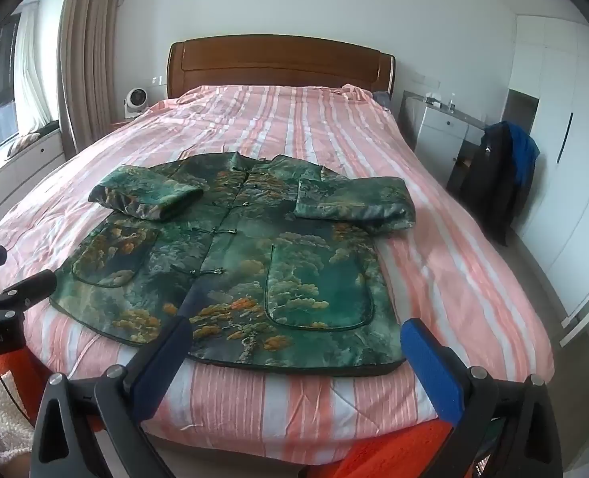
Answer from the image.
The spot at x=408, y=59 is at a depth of 1410 millimeters.
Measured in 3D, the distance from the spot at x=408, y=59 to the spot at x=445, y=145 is 770 millimeters.
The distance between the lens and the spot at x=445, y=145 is 1489 millimeters.
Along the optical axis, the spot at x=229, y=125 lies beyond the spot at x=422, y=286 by 616 millimeters.
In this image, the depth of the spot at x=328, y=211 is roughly 449 millimeters.
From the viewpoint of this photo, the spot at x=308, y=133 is 987 millimeters away.
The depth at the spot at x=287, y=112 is 1245 millimeters.
